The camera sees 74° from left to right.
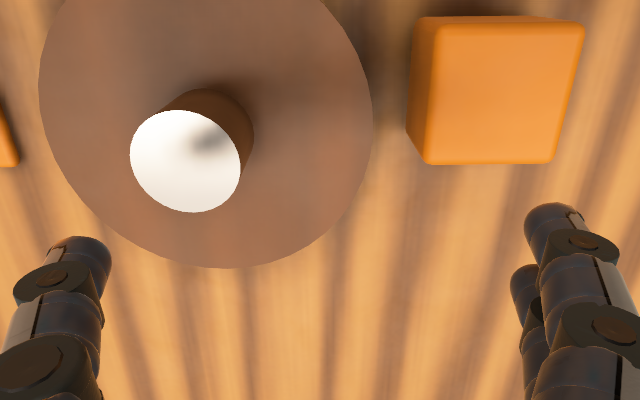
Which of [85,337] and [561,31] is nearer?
[85,337]

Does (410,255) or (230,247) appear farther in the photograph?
(410,255)

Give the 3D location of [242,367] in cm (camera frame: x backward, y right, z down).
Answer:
(-31.4, -5.8, 12.5)

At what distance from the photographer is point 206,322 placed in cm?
29.4

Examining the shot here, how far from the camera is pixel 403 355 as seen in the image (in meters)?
0.31

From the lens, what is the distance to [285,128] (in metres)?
0.20

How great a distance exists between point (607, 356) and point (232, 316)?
0.26 metres

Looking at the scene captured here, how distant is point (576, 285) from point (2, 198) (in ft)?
0.96

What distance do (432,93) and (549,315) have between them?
0.386ft

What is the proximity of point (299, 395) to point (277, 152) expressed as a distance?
211 millimetres

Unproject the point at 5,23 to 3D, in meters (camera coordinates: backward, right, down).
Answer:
(-0.208, -0.155, -0.087)

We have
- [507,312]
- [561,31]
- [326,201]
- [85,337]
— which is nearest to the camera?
[85,337]

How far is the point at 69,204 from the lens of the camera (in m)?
0.25

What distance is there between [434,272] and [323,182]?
10.9 centimetres

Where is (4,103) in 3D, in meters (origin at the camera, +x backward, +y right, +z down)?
(-0.226, -0.169, -0.052)

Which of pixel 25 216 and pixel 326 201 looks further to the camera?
pixel 25 216

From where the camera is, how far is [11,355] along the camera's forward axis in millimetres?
75

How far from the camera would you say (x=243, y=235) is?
231 mm

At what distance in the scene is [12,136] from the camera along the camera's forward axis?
23.4 cm

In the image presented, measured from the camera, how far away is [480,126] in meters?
0.18

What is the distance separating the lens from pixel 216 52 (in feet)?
0.62

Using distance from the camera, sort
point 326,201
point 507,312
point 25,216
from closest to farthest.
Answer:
point 326,201
point 25,216
point 507,312

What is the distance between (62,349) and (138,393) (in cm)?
29.4
